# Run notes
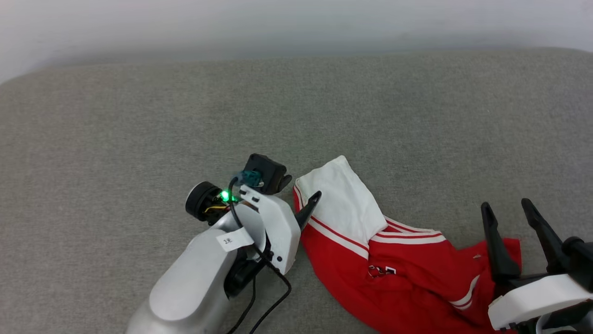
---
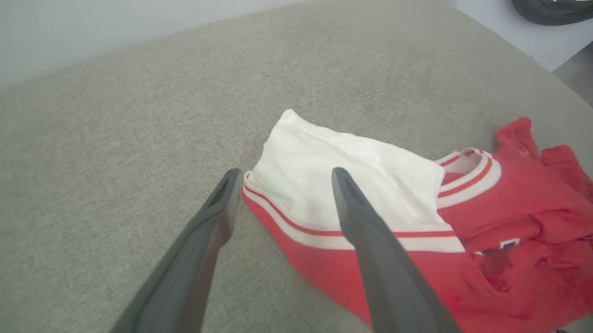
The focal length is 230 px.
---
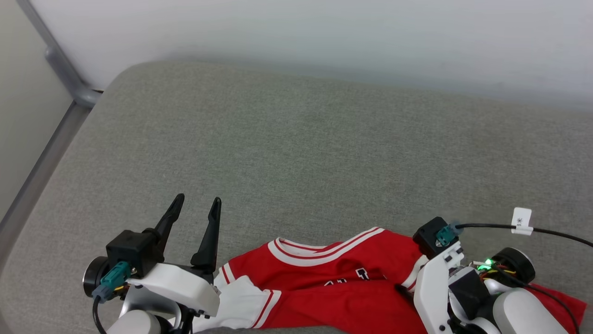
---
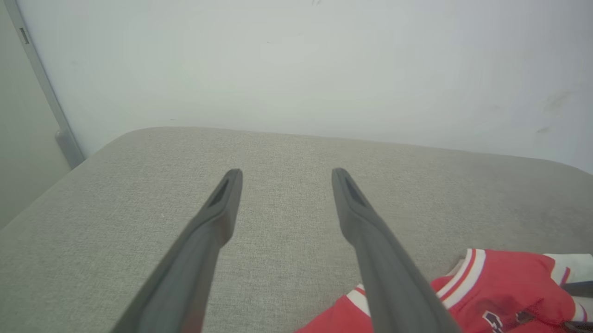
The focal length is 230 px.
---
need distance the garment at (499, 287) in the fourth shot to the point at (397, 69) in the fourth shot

Somewhere around 0.519 m.

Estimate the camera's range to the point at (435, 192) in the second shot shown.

Somewhere near 0.158 m.

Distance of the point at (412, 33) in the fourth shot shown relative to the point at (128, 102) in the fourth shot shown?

My estimate is 0.772 m.

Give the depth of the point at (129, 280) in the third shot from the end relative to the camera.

0.136 m from the camera.

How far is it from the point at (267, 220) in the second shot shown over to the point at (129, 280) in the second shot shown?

Close to 0.092 m.

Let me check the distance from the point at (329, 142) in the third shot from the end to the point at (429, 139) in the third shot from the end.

The distance is about 0.112 m.

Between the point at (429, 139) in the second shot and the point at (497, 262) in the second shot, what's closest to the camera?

The point at (497, 262) in the second shot sits closer.

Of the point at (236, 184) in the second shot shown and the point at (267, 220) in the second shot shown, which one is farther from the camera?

The farther one is the point at (267, 220) in the second shot shown.

